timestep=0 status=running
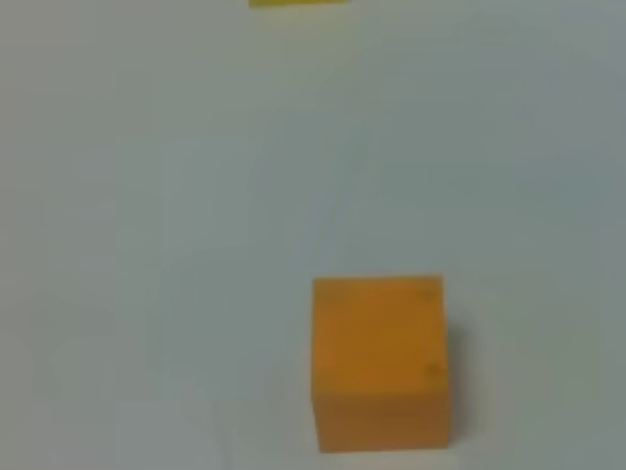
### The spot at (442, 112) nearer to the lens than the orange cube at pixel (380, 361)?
No

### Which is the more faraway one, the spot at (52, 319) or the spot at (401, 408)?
The spot at (52, 319)

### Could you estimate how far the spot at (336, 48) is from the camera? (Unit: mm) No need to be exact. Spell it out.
Five hundred six millimetres

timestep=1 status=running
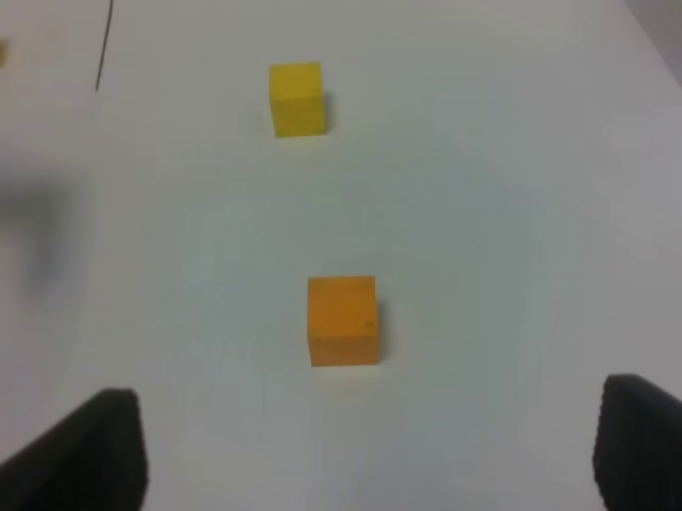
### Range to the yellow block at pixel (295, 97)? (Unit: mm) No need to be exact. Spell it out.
Four hundred eighty-eight millimetres

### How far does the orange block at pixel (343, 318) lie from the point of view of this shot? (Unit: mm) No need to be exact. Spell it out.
Three hundred sixty-nine millimetres

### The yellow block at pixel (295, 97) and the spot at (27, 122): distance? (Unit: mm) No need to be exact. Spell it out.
Two hundred twenty-three millimetres

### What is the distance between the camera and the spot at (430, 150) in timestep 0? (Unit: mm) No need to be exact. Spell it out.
Four hundred seventy-one millimetres

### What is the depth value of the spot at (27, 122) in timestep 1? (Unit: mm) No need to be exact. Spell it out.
Five hundred twenty-eight millimetres

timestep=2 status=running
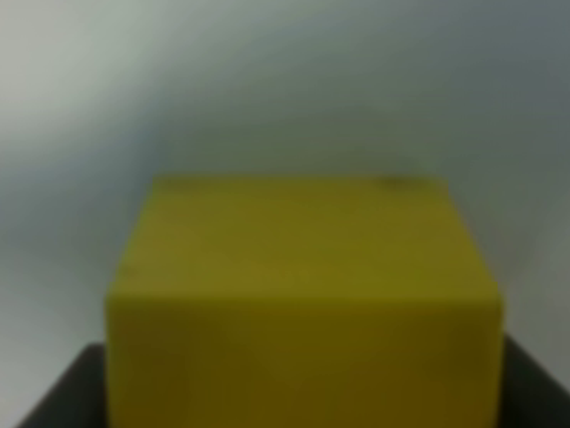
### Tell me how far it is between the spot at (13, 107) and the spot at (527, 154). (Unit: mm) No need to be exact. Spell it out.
Seventy millimetres

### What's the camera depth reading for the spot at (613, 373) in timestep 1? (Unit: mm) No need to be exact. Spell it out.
Three hundred ninety-three millimetres

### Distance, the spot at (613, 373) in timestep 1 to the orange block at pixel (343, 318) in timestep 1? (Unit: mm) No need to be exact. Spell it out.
One hundred sixty-seven millimetres

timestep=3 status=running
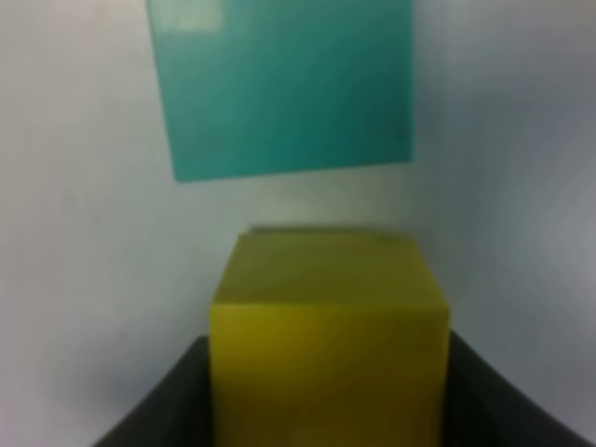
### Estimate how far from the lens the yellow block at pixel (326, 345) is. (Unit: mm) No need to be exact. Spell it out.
One hundred eight millimetres

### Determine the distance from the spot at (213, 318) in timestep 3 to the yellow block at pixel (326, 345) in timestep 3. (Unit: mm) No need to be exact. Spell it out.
Twenty-two millimetres

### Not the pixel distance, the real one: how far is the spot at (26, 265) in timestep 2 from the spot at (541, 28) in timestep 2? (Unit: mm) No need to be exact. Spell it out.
Seventy-seven millimetres

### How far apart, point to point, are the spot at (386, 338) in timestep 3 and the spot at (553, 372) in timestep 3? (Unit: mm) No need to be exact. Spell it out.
Twenty-nine millimetres

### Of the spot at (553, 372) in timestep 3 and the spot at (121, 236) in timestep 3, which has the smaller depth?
The spot at (553, 372) in timestep 3

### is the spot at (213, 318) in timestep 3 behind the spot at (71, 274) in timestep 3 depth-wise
No

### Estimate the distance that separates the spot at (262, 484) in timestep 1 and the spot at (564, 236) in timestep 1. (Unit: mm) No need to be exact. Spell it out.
Two hundred sixty-three millimetres

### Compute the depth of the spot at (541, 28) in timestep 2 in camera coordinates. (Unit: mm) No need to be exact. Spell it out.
One hundred twenty-five millimetres

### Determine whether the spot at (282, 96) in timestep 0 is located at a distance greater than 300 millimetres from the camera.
Yes

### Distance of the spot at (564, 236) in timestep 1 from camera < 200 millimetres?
No

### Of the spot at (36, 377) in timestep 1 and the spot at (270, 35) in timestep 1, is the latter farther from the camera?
Yes

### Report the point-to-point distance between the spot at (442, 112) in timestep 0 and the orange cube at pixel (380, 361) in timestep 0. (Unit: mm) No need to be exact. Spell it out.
One hundred forty-four millimetres

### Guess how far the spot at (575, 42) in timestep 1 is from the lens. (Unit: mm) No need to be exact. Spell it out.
Five hundred ninety-eight millimetres

